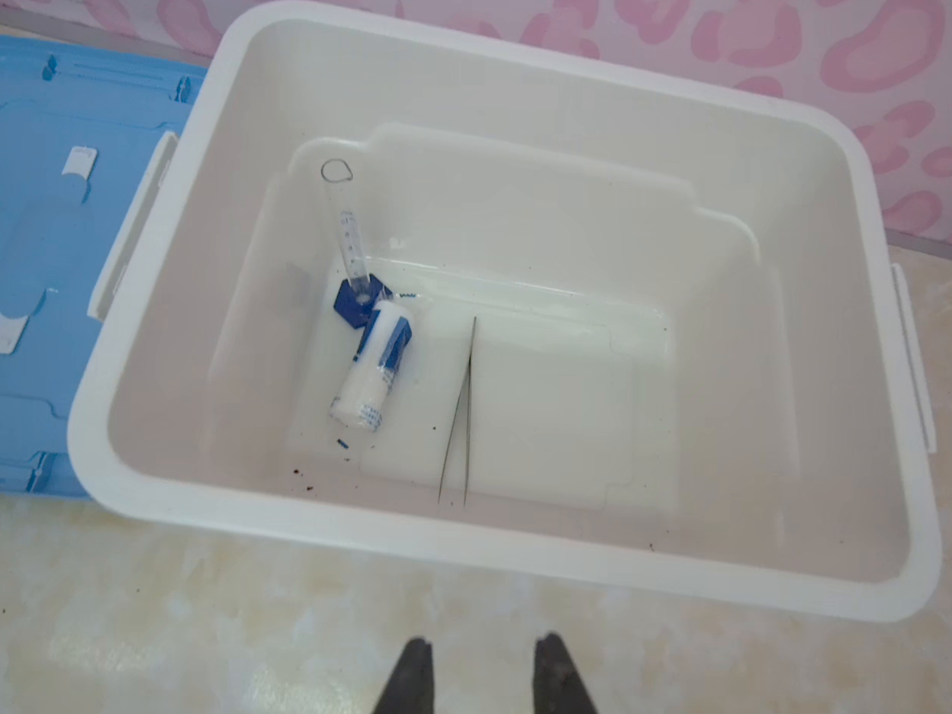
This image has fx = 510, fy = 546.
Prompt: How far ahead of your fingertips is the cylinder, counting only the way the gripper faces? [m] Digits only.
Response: 0.266

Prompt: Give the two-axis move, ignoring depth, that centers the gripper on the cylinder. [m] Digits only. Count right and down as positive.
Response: [-0.079, -0.016]

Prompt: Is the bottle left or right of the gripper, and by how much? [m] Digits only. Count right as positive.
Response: -0.066

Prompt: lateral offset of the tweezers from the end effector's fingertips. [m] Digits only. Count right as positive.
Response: -0.007

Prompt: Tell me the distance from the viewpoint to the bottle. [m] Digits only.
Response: 0.341

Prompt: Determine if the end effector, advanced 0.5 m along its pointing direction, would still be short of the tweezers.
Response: No.

